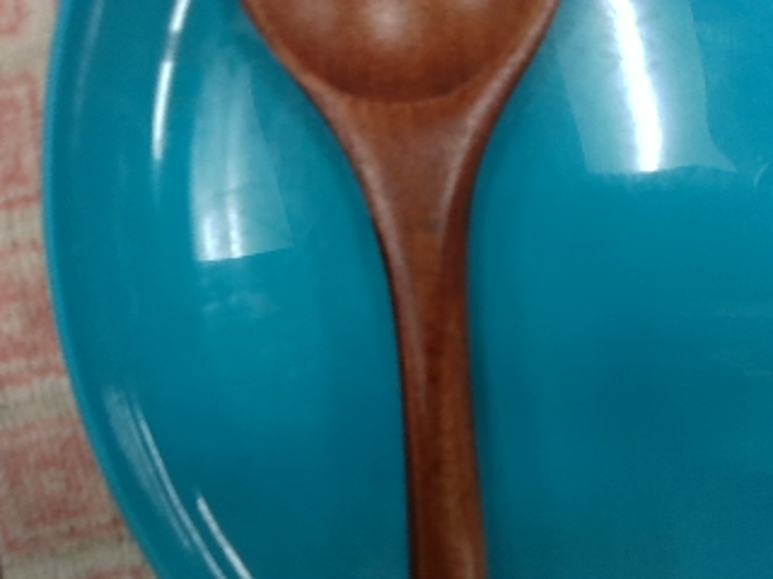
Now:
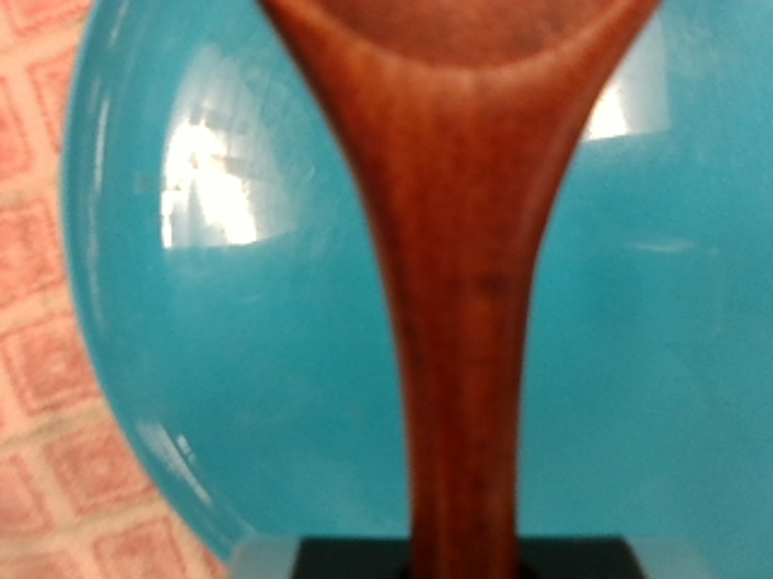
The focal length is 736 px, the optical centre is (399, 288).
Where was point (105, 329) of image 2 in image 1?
[91, 267]
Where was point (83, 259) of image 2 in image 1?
[71, 159]
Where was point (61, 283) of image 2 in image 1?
[34, 201]
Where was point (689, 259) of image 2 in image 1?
out of view
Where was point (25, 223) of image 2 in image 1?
out of view
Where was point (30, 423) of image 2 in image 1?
out of view
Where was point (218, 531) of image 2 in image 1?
out of view
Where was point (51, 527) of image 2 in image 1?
out of view
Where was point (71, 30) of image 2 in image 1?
out of view
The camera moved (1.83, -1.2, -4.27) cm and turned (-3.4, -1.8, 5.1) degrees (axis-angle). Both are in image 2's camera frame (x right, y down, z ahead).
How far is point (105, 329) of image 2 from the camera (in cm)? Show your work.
Match in image 1: (91, 267)
Lens distortion: small
Without the rotation = (91, 267) rotated by (3.4, 1.8, -5.1) degrees = (115, 250)
Parallax in y = 250 - 329 = -79 px
Pixels from centre = 250 - 288 = -38 px
Depth = (focal length × move down - pixels from centre × move ahead) / parallax = (736 × (-1.2) - (-38) × (-4.27)) / (-79) = (-883.2 - 162.26) / (-79) = -1045.46 / (-79) = 13.2 cm
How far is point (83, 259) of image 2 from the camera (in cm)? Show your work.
Match in image 1: (71, 159)
Lens distortion: small
Without the rotation = (71, 159) rotated by (3.4, 1.8, -5.1) degrees = (83, 144)
Parallax in y = 144 - 259 = -115 px
Pixels from centre = 144 - 288 = -144 px
Depth = (focal length × move down - pixels from centre × move ahead) / parallax = (736 × (-1.2) - (-144) × (-4.27)) / (-115) = (-883.2 - 614.88) / (-115) = -1498.08 / (-115) = 13.0 cm
